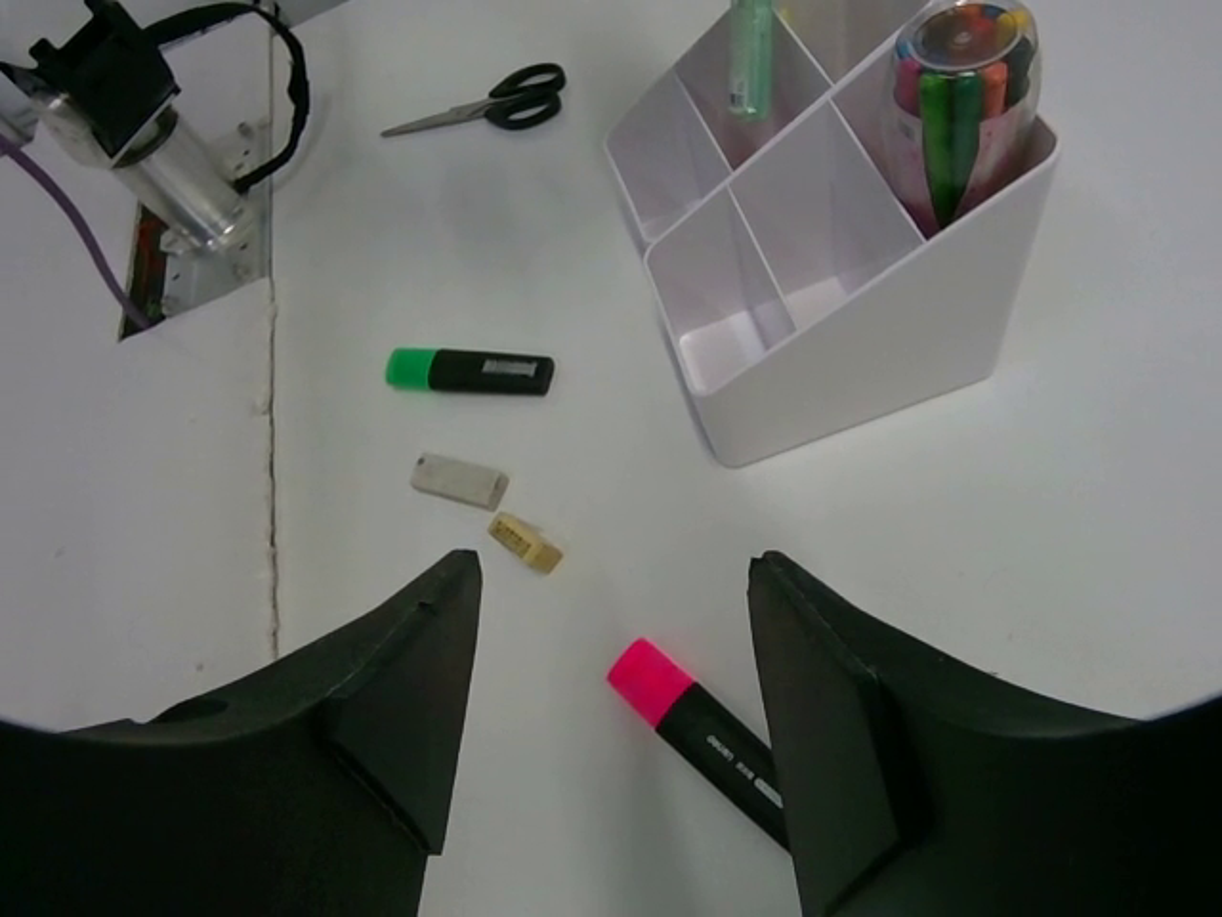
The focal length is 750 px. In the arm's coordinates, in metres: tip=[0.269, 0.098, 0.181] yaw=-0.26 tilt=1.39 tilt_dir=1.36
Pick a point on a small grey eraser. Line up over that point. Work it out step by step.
Small grey eraser: pixel (447, 478)
Going straight down, the gripper lands at: (743, 740)
Gap right in the picture ≈ -0.151 m
Gap up in the picture ≈ 0.147 m
Picture right, in the arm's axes = (cos(yaw), sin(yaw)) = (cos(-0.26), sin(-0.26)) = (0.966, -0.257)
Picture up, in the arm's axes = (-sin(yaw), cos(yaw)) = (0.257, 0.966)
Move = gap right × picture right + gap up × picture up = -0.151 × (0.966, -0.257) + 0.147 × (0.257, 0.966) = (-0.108, 0.181) m
Target = tip + move = (0.269, 0.098) + (-0.108, 0.181) = (0.161, 0.279) m
Distance to move = √((-0.108)² + 0.181²) = 0.211 m
Already lined up (within 0.02 m)? 0.211 ≥ 0.02, so no
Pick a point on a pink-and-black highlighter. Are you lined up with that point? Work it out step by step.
Pink-and-black highlighter: pixel (684, 715)
Going straight down, the gripper lands at: (743, 740)
Gap right in the picture ≈ -0.024 m
Gap up in the picture ≈ 0.011 m
Picture right, in the arm's axes = (cos(yaw), sin(yaw)) = (cos(-0.26), sin(-0.26)) = (0.966, -0.257)
Picture up, in the arm's axes = (-sin(yaw), cos(yaw)) = (0.257, 0.966)
Move = gap right × picture right + gap up × picture up = -0.024 × (0.966, -0.257) + 0.011 × (0.257, 0.966) = (-0.020, 0.017) m
Target = tip + move = (0.269, 0.098) + (-0.020, 0.017) = (0.249, 0.115) m
Distance to move = √((-0.020)² + 0.017²) = 0.026 m
Lined up (within 0.02 m)? 0.026 ≥ 0.02, so no
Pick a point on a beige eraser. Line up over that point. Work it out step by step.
Beige eraser: pixel (520, 535)
Going straight down, the gripper lands at: (743, 740)
Gap right in the picture ≈ -0.099 m
Gap up in the picture ≈ 0.100 m
Picture right, in the arm's axes = (cos(yaw), sin(yaw)) = (cos(-0.26), sin(-0.26)) = (0.966, -0.257)
Picture up, in the arm's axes = (-sin(yaw), cos(yaw)) = (0.257, 0.966)
Move = gap right × picture right + gap up × picture up = -0.099 × (0.966, -0.257) + 0.100 × (0.257, 0.966) = (-0.070, 0.122) m
Target = tip + move = (0.269, 0.098) + (-0.070, 0.122) = (0.199, 0.220) m
Distance to move = √((-0.070)² + 0.122²) = 0.141 m
Already lined up (within 0.02 m)? 0.141 ≥ 0.02, so no
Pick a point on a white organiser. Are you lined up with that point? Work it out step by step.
White organiser: pixel (821, 276)
Going straight down, the gripper lands at: (743, 740)
Gap right in the picture ≈ 0.063 m
Gap up in the picture ≈ 0.236 m
Picture right, in the arm's axes = (cos(yaw), sin(yaw)) = (cos(-0.26), sin(-0.26)) = (0.966, -0.257)
Picture up, in the arm's axes = (-sin(yaw), cos(yaw)) = (0.257, 0.966)
Move = gap right × picture right + gap up × picture up = 0.063 × (0.966, -0.257) + 0.236 × (0.257, 0.966) = (0.122, 0.212) m
Target = tip + move = (0.269, 0.098) + (0.122, 0.212) = (0.391, 0.310) m
Distance to move = √(0.122² + 0.212²) = 0.245 m
Lined up (within 0.02 m)? 0.245 ≥ 0.02, so no
